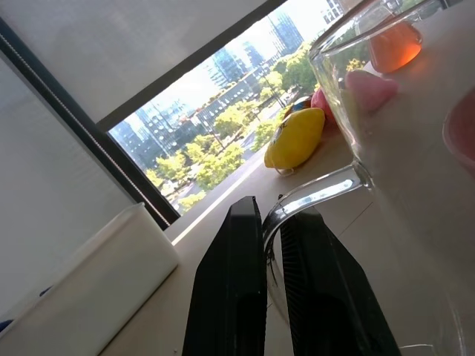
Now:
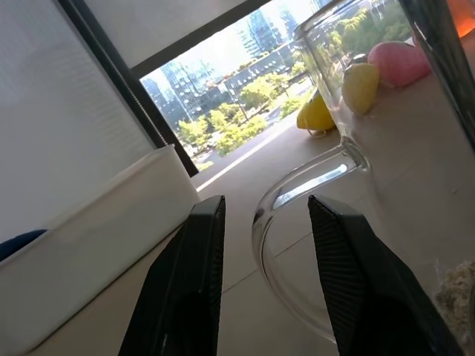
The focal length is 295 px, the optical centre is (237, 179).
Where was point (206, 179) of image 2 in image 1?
[186, 222]
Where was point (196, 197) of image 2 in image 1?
[173, 254]
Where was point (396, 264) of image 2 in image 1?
on the gripper
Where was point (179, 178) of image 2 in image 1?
[153, 237]
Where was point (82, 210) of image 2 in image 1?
[53, 287]
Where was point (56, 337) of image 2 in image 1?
out of view
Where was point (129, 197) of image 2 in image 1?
[103, 265]
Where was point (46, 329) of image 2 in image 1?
out of view
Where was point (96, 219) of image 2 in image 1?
[69, 294]
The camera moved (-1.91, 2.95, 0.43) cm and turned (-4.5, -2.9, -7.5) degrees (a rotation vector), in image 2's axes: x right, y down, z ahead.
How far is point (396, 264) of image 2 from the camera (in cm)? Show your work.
Same point in image 1: it moves with the camera, so can't triangulate
Estimated depth ~ 6.5 cm
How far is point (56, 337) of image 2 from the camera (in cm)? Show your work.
Same point in image 1: out of view, so can't triangulate
Estimated depth ~ 29.0 cm
